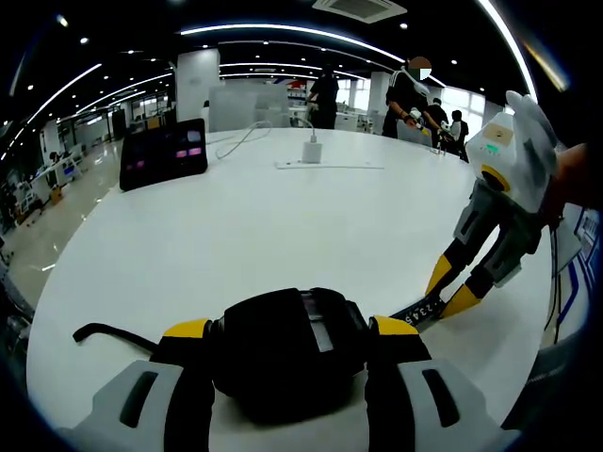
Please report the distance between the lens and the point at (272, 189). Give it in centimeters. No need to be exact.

36

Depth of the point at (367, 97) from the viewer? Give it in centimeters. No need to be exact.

472

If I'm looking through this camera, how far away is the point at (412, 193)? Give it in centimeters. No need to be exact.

40

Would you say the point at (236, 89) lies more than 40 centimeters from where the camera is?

yes

